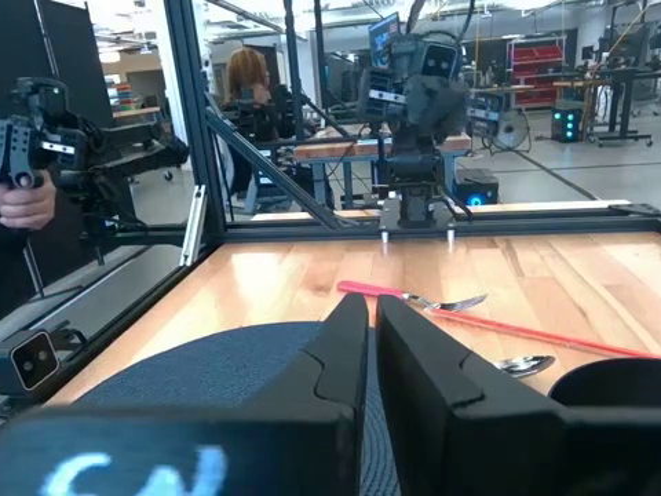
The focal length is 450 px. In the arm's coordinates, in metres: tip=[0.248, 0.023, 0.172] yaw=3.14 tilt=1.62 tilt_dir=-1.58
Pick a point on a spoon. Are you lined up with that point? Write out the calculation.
Spoon: at (526, 364)
Spot straight below the gripper: below the picture
Error right in the picture ~ 0.164 m
Error up in the picture ~ 0.275 m
Picture right, in the arm's axes = (cos(yaw), sin(yaw)) = (cos(3.14), sin(3.14)) = (-1.000, 0.002)
Picture up, in the arm's axes = (-sin(yaw), cos(yaw)) = (-0.002, -1.000)
Move = error right * picture right + error up * picture up = 0.164 * (-1.000, 0.002) + 0.275 * (-0.002, -1.000) = (-0.165, -0.275) m
Target = tip + move = (0.248, 0.023) + (-0.165, -0.275) = (0.083, -0.252) m
Length of the move = sqrt((-0.165)**2 + (-0.275)**2) = 0.321 m
Lined up (within 0.02 m)? 0.321 >= 0.02, so no
